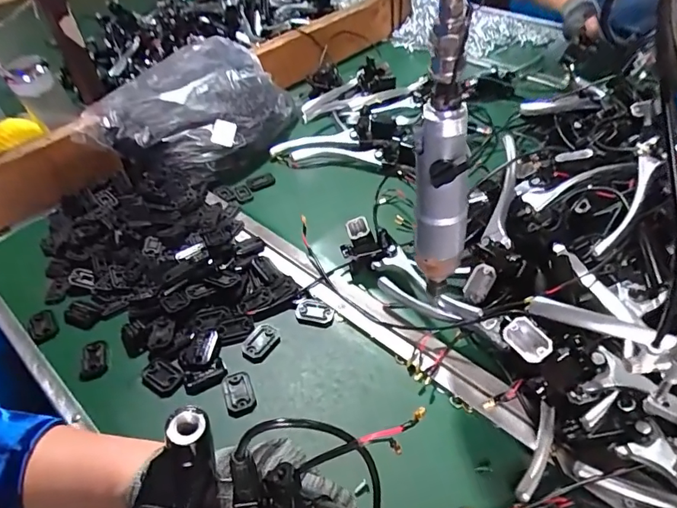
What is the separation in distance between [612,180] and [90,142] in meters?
0.689

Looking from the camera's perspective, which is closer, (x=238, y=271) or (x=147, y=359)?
(x=147, y=359)

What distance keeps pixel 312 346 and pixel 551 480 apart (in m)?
0.248

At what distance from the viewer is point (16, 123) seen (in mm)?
734

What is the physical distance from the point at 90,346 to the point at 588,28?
0.969 meters

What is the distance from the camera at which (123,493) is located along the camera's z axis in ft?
0.920

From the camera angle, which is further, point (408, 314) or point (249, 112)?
point (249, 112)

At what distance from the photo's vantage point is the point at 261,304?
1.755 feet

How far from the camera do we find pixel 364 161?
72.2 centimetres

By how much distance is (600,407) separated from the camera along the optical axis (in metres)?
0.370

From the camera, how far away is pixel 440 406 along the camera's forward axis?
0.444 m

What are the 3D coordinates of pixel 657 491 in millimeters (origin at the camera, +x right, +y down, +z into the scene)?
(247, 183, 367)

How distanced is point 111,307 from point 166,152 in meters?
0.249

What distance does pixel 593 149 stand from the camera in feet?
1.904

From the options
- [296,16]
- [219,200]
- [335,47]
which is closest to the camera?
[219,200]

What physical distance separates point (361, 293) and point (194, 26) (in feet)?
2.719

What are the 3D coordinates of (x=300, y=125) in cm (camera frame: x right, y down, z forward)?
(-6.5, -22.1, 81.6)

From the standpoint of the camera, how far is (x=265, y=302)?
53.7 cm

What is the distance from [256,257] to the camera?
57.5 centimetres

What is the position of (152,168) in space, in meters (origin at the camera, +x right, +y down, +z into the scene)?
(-0.267, -0.122, 0.682)

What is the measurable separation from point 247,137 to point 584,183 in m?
0.469

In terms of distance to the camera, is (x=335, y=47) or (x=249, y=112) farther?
(x=335, y=47)

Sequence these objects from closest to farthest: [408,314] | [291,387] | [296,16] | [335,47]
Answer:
[291,387] → [408,314] → [335,47] → [296,16]
